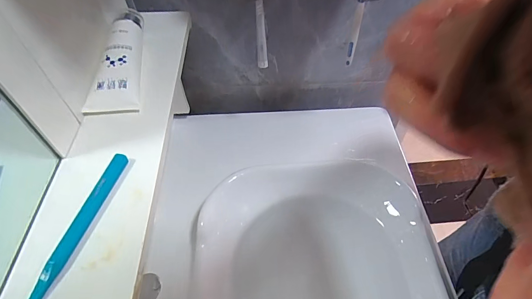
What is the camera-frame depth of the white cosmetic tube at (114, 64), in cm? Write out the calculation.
Opposite edges: (127, 10), (122, 112)
Actual size across the line of sight ≈ 12.4 cm
Apparent size = sqrt((127 - 122)^2 + (112 - 10)^2) = 102 px
Focal length ≈ 330 px
Depth = focal length * actual size / apparent size = 330 * 12.4 / 102 = 40.1 cm
